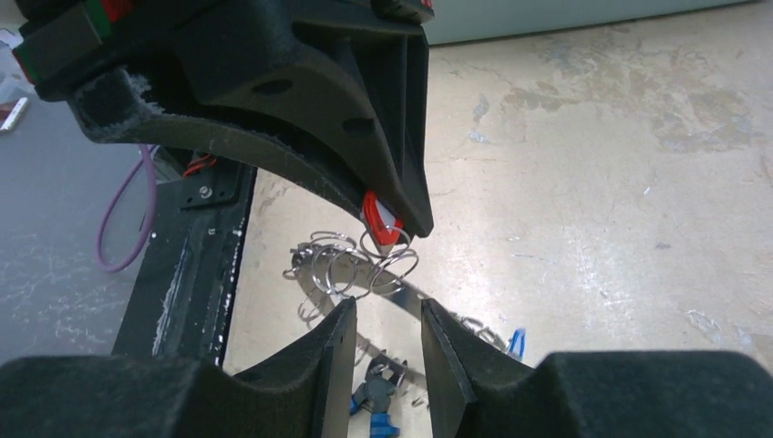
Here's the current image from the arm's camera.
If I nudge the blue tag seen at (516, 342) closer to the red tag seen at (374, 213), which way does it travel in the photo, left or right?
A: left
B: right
A: left
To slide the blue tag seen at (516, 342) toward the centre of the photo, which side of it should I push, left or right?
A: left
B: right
B: right
